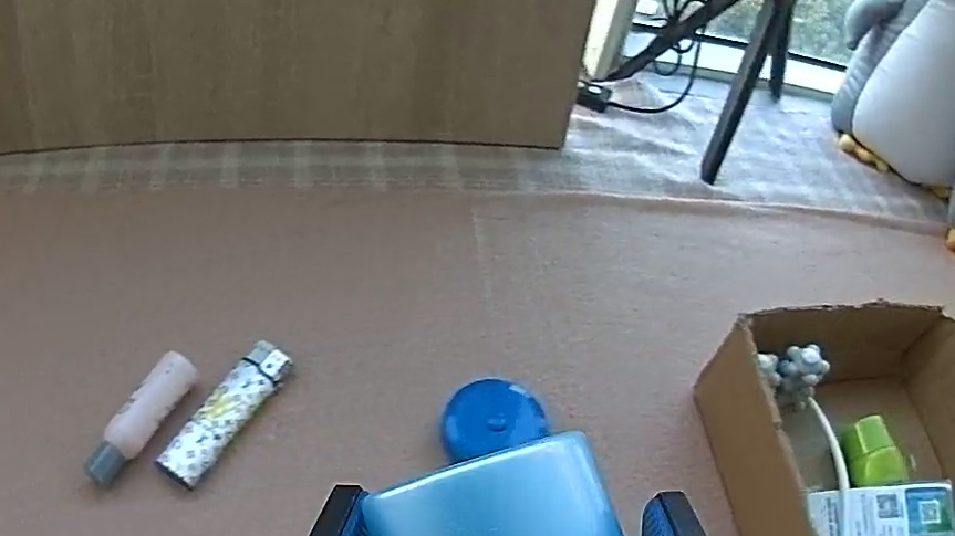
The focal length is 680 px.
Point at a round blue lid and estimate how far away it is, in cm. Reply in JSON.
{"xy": [494, 416], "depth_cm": 31.9}
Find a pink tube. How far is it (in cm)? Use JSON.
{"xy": [141, 416], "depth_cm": 27.6}
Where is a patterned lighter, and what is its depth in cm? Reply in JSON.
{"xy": [228, 416], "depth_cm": 29.3}
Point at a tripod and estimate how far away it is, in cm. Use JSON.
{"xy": [777, 7], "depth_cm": 44.2}
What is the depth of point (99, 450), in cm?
26.3
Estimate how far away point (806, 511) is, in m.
0.26
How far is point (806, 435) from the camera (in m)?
0.35
